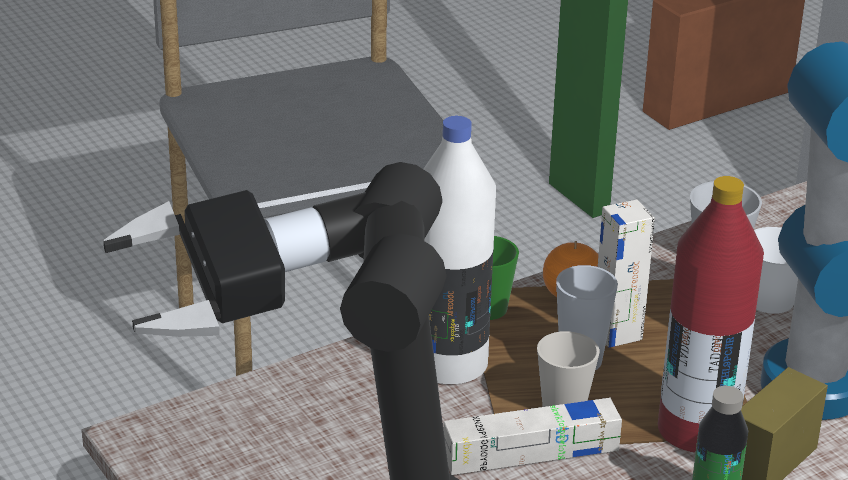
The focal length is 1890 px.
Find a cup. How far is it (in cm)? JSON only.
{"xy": [566, 367], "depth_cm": 201.4}
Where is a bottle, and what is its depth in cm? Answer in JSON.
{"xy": [709, 312], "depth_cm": 192.2}
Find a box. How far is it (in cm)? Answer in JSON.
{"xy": [782, 425], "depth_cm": 193.0}
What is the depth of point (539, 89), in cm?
427.6
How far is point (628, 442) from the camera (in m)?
2.034
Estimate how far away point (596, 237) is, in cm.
376.4
